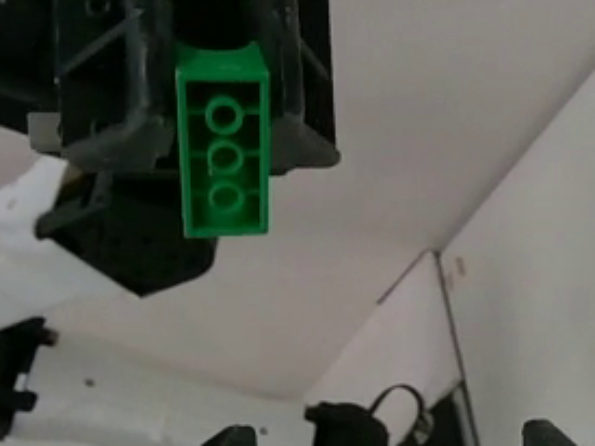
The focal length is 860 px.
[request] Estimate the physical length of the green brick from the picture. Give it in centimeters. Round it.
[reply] About 3 cm.
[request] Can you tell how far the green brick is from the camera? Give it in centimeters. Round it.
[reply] About 15 cm.
